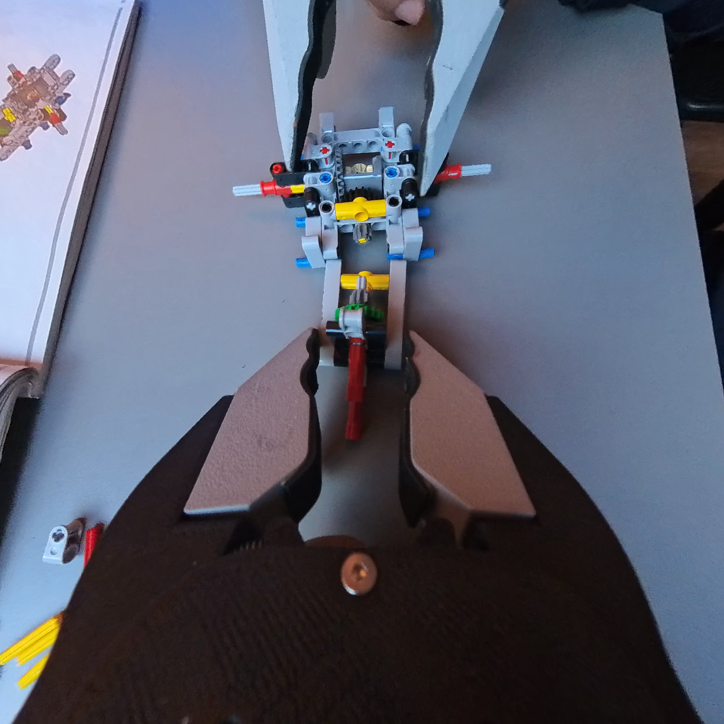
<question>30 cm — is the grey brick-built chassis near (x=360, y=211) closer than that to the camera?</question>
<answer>yes</answer>
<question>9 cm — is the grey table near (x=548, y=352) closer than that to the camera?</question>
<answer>no</answer>
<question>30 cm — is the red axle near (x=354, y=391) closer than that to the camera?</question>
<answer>yes</answer>
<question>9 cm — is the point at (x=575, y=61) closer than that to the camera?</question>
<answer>no</answer>
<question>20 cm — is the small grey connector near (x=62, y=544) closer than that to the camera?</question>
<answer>yes</answer>
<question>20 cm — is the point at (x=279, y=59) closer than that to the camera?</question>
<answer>yes</answer>
